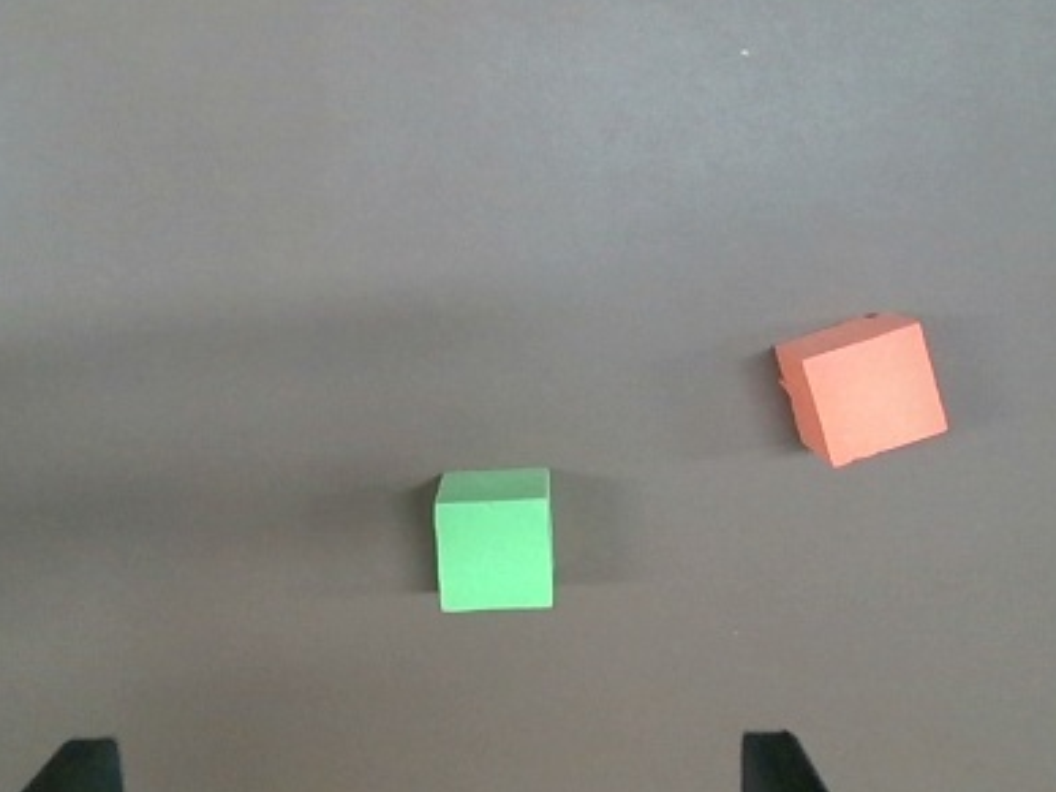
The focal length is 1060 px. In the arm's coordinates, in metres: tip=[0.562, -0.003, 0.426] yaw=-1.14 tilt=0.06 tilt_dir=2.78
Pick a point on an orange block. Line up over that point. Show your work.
Orange block: at (858, 376)
Where the gripper would land: (510, 351)
Error right in the image ≈ 0.176 m
Error up in the image ≈ -0.005 m
Image right, in the arm's axes = (cos(yaw), sin(yaw)) = (cos(-1.14), sin(-1.14)) = (0.418, -0.909)
Image up, in the arm's axes = (-sin(yaw), cos(yaw)) = (0.909, 0.418)
Move = error right × image right + error up × image up = 0.176 × (0.418, -0.909) + (-0.005) × (0.909, 0.418) = (0.069, -0.162) m
Target = tip + move = (0.562, -0.003) + (0.069, -0.162) = (0.631, -0.165) m
Distance to move = √(0.069² + (-0.162)²) = 0.176 m
Already lined up (within 0.02 m)? 0.176 ≥ 0.02, so no
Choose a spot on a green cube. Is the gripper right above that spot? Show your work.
Green cube: at (493, 513)
Where the gripper would land: (510, 351)
Error right in the image ≈ -0.007 m
Error up in the image ≈ -0.076 m
Image right, in the arm's axes = (cos(yaw), sin(yaw)) = (cos(-1.14), sin(-1.14)) = (0.418, -0.909)
Image up, in the arm's axes = (-sin(yaw), cos(yaw)) = (0.909, 0.418)
Move = error right × image right + error up × image up = -0.007 × (0.418, -0.909) + (-0.076) × (0.909, 0.418) = (-0.072, -0.025) m
Target = tip + move = (0.562, -0.003) + (-0.072, -0.025) = (0.490, -0.028) m
Distance to move = √((-0.072)² + (-0.025)²) = 0.076 m
Lined up (within 0.02 m)? 0.076 ≥ 0.02, so no
